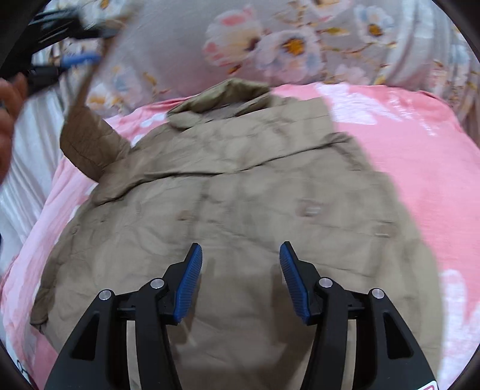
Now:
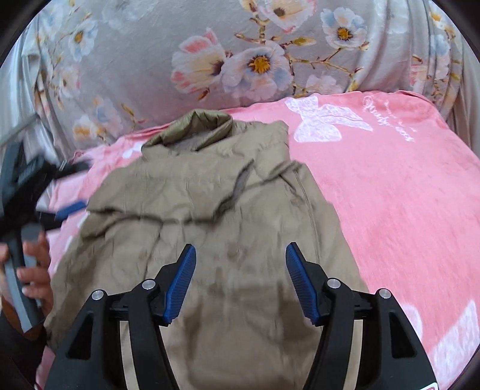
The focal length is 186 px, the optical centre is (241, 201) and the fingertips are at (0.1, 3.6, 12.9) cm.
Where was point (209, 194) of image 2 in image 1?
[253, 156]
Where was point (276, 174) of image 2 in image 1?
[328, 142]
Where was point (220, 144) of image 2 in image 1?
[260, 113]
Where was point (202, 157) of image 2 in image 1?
[242, 122]
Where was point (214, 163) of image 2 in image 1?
[259, 127]
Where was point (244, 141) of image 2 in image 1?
[288, 110]
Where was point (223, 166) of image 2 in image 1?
[269, 130]
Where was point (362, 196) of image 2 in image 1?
[404, 174]
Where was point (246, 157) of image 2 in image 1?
[295, 123]
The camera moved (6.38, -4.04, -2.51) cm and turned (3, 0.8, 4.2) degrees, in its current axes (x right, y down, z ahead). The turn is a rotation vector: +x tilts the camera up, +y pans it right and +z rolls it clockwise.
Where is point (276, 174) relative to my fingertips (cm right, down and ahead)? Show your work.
Same point in image 1: (328, 142)
Lens distortion: too large to triangulate
Estimated depth ≈ 25.8 cm
Right of the camera ≈ 5.0 cm
Down from the camera ≈ -3.7 cm
From the fingertips = (right, down, depth) - fingertips = (5.0, -3.7, 25.8) - (0.1, 3.6, 12.9) = (4.9, -7.3, 12.9) cm
Is that point where the fingertips would close? no
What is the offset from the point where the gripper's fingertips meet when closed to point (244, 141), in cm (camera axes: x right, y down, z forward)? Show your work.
Same point in image 1: (288, 110)
Lens distortion: too large to triangulate
Estimated depth ≈ 33.1 cm
Right of the camera ≈ 0.5 cm
Down from the camera ≈ -11.1 cm
From the fingertips = (right, down, depth) - fingertips = (0.5, -11.1, 33.1) - (0.1, 3.6, 12.9) = (0.4, -14.7, 20.2) cm
Is that point where the fingertips would close? no
